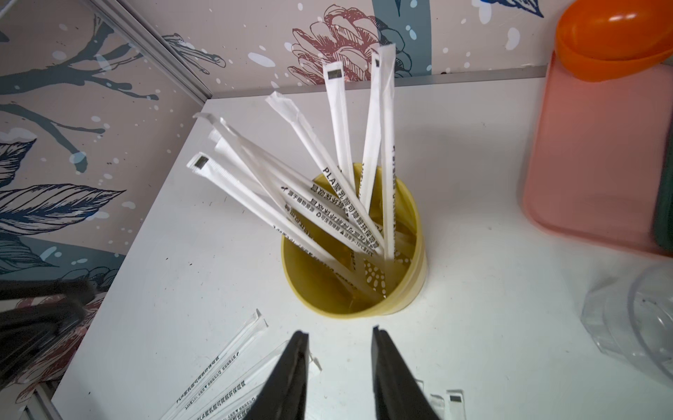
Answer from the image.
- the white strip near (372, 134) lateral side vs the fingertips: right
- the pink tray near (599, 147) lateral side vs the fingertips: right
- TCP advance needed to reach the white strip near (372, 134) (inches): 4.4
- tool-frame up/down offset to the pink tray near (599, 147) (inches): 1.0 up
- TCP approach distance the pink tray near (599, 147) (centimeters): 21.1
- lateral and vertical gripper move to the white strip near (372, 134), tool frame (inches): 0.9 right and 2.2 up
